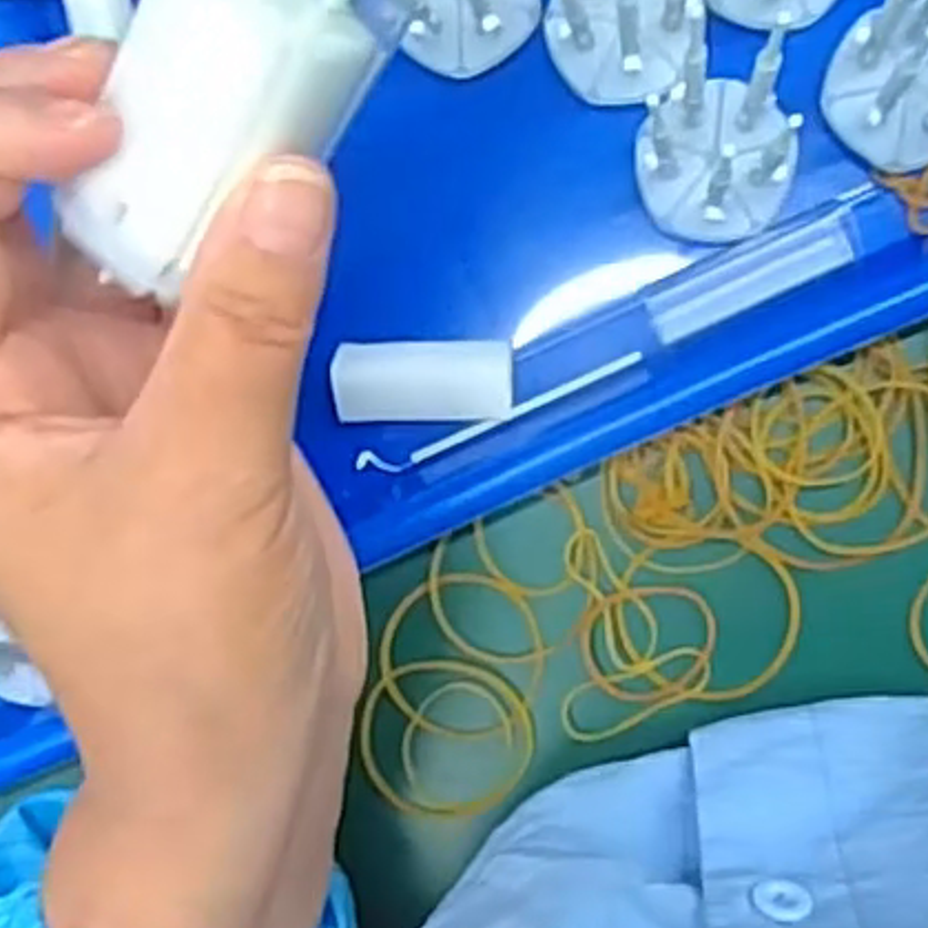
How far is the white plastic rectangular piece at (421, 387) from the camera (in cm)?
33.9
